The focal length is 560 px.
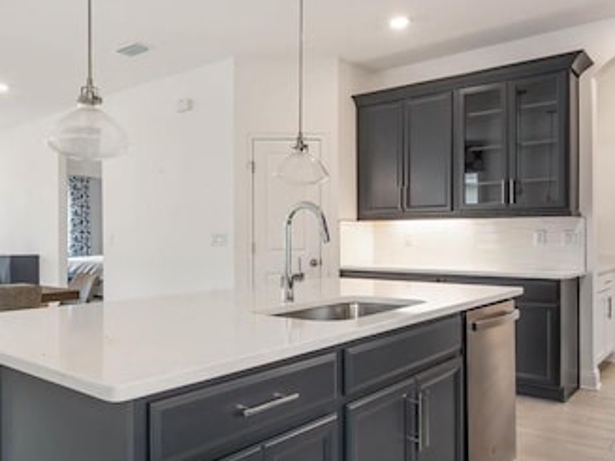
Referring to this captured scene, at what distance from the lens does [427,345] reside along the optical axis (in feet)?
6.89

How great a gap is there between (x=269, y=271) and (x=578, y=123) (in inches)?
103

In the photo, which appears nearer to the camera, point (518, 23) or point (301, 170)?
point (301, 170)

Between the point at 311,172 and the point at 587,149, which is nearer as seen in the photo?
the point at 311,172

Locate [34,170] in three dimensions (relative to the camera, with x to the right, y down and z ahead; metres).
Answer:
(-3.66, -0.80, 7.16)

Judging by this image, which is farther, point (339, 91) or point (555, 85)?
point (339, 91)

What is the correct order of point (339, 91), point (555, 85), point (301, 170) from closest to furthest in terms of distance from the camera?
1. point (301, 170)
2. point (555, 85)
3. point (339, 91)

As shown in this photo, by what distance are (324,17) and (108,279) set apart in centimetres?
361

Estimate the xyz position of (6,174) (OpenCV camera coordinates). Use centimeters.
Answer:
(-432, -81, 761)

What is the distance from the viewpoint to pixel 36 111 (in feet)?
22.1

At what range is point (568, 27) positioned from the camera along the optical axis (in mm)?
4526

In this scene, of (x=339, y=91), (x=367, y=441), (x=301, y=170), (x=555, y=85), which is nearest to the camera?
(x=367, y=441)

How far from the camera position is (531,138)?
448cm

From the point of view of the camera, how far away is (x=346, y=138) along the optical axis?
5.17 meters

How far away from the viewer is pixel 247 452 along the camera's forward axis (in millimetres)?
1297

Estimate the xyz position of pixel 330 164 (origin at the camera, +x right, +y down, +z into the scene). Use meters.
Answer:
(0.17, -0.57, 5.02)

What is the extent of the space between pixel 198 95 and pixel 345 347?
4.04 m

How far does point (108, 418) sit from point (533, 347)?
3632mm

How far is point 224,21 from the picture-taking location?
4.08 meters

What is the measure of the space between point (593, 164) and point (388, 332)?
3.28 meters

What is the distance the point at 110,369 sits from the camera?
1.11 meters

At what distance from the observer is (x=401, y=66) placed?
5.38 meters

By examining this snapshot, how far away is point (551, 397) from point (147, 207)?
3906 mm
